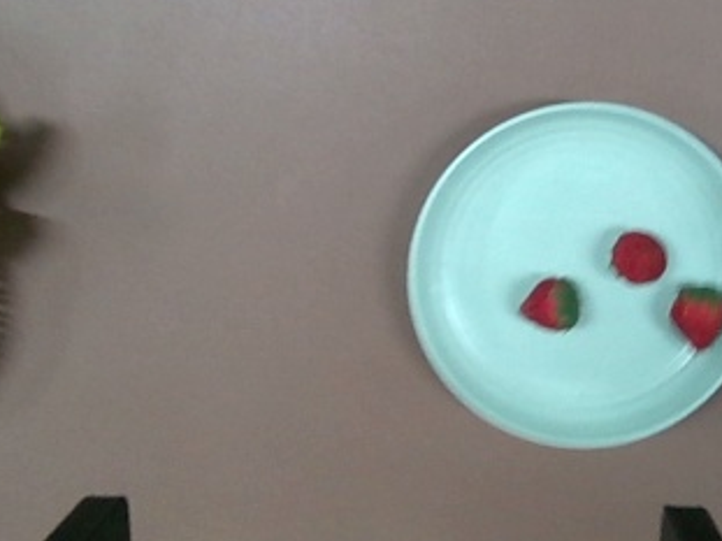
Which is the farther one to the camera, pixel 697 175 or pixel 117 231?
pixel 117 231

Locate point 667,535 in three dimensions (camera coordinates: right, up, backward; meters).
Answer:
(0.050, -0.043, -0.143)

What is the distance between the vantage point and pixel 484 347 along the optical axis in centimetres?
53.6

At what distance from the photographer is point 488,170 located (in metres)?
0.51

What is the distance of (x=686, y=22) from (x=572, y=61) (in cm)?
6.7

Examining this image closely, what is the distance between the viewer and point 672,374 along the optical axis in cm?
51.4

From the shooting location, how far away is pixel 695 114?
49.4 cm

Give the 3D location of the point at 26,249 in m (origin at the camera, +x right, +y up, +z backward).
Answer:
(-0.209, 0.014, -0.589)

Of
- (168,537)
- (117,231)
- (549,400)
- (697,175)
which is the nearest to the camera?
(697,175)

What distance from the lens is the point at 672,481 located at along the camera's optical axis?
0.54 meters

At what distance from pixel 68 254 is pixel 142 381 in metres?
0.09

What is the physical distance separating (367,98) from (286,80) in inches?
1.96

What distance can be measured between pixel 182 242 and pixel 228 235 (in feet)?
0.10

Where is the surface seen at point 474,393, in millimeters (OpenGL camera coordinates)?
(68, -72, -530)

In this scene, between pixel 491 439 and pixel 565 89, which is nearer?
pixel 565 89

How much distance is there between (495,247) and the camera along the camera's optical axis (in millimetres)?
527

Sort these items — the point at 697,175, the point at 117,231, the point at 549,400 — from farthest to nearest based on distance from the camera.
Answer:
1. the point at 117,231
2. the point at 549,400
3. the point at 697,175

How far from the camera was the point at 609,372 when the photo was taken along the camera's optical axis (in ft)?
1.73

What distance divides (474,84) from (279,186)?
132 millimetres

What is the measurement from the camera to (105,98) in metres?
0.56

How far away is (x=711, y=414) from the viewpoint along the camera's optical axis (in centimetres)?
52.7

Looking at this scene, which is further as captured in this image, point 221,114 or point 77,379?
point 77,379

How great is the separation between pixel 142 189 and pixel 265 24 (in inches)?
5.01
